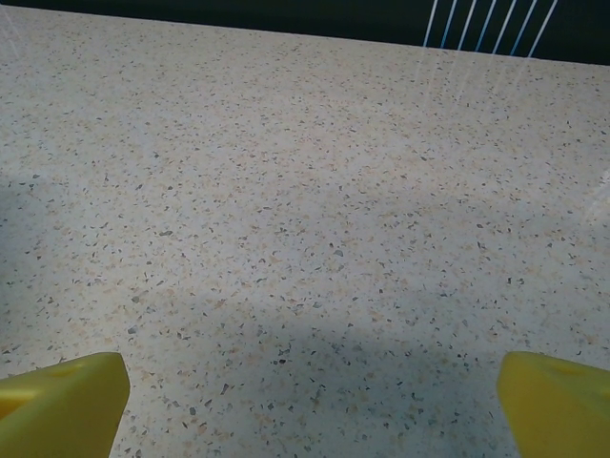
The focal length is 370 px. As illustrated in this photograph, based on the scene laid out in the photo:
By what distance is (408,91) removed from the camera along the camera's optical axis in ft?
1.076

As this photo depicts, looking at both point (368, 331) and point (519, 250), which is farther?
point (519, 250)

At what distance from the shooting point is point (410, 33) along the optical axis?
40.5 centimetres

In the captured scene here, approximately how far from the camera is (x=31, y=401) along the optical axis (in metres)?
0.068

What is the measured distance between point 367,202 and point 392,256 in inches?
1.70

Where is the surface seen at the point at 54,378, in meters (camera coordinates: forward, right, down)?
(0.076, -0.052, 0.030)

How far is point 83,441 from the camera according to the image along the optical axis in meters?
0.078

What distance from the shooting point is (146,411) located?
157mm

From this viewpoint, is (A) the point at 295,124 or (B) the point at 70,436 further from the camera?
(A) the point at 295,124

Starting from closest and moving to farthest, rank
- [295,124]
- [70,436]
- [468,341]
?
[70,436], [468,341], [295,124]

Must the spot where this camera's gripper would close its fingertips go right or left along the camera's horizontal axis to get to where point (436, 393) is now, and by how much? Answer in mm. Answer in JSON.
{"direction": "right", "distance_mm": 56}

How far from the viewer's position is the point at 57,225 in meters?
0.220

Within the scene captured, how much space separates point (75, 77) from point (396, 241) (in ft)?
1.030

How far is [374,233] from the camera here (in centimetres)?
22.3

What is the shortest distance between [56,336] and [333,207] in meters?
0.162

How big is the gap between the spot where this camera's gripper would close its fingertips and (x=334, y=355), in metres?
0.086

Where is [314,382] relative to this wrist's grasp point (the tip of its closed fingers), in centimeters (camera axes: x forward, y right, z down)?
(7.4, 0.2, 3.2)

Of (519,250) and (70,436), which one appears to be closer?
(70,436)

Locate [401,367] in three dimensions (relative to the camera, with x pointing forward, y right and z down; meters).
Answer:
(0.172, 0.044, 0.062)

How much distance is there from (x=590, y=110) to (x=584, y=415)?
1.138 ft

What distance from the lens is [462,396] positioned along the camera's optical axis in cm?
16.4

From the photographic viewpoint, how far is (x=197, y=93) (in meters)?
0.316

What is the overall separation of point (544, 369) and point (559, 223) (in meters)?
0.192

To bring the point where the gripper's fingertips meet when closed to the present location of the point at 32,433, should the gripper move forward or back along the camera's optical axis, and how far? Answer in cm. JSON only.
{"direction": "back", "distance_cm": 2.8}

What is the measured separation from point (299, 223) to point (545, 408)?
164 mm

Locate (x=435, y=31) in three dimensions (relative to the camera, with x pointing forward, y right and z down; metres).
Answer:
(0.398, 0.138, -0.216)

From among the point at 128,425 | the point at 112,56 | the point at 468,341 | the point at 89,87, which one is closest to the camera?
the point at 128,425
